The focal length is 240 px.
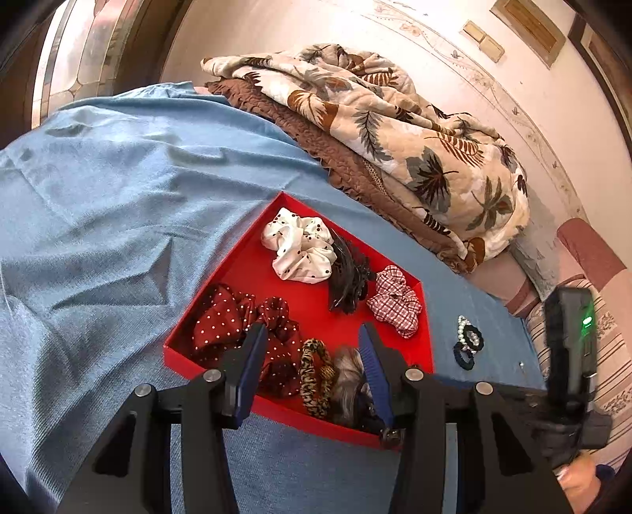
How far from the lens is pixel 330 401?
0.161m

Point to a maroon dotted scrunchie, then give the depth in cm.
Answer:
(236,320), 15.4 cm

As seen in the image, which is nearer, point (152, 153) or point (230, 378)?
point (230, 378)

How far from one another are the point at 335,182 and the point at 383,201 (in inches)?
4.41

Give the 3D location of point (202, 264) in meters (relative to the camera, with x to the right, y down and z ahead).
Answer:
(-0.102, -0.001, 0.205)

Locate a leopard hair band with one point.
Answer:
(316, 375)

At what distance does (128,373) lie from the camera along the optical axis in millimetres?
112

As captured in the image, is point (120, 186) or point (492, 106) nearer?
point (120, 186)

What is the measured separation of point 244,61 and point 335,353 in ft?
2.301

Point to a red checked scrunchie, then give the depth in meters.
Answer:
[395, 300], 0.268 meters

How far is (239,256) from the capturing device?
0.228 meters

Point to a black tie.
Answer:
(469,336)

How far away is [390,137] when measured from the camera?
430 millimetres

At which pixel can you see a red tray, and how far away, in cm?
(316, 308), 24.1 cm

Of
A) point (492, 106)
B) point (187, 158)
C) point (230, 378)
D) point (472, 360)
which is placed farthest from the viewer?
point (492, 106)

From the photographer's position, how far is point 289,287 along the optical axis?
242 mm

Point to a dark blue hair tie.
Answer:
[464, 356]

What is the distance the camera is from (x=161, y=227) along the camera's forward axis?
0.201 metres

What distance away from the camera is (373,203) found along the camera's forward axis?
1.691ft

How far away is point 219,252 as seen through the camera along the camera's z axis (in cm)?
22.4

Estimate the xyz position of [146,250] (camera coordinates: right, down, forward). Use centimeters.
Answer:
(-14.7, -1.3, 17.7)

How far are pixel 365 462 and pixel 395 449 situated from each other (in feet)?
0.122

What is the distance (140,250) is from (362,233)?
0.334 m
